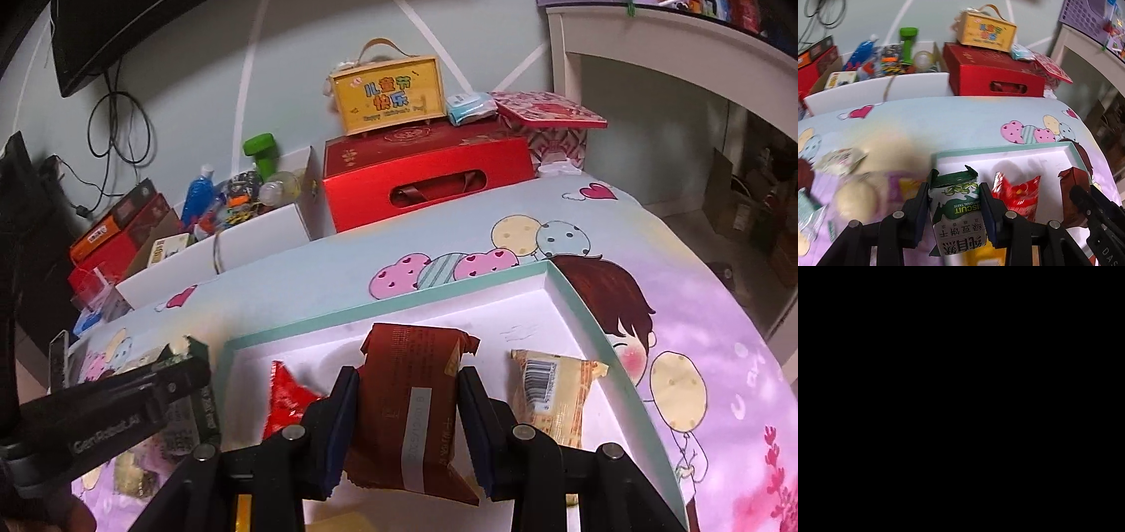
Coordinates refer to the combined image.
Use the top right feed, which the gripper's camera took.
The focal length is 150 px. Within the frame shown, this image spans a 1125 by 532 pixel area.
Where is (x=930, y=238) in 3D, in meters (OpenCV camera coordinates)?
(-0.035, 0.123, 0.144)

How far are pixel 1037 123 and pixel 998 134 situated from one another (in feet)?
0.399

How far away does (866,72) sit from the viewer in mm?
403

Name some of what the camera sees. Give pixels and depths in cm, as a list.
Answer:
- table [929,116]: 29.4 cm
- green biscuit pack [957,213]: 9.8 cm

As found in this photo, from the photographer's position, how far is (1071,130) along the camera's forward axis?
0.336 m

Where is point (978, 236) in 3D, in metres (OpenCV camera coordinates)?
(0.014, 0.078, 0.095)

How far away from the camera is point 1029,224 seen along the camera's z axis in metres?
0.064

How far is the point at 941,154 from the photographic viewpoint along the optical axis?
0.691 ft

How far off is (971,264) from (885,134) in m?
0.241

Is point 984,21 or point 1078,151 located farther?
point 984,21

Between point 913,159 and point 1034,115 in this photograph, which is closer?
point 913,159

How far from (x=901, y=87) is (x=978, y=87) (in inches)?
8.34

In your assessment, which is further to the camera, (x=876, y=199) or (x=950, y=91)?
(x=950, y=91)

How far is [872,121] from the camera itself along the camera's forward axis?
261 mm

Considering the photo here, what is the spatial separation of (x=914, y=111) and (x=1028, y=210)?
0.268 m

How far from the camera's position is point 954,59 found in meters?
0.423

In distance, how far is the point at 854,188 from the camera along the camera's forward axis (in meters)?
0.138

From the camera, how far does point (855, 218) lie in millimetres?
123
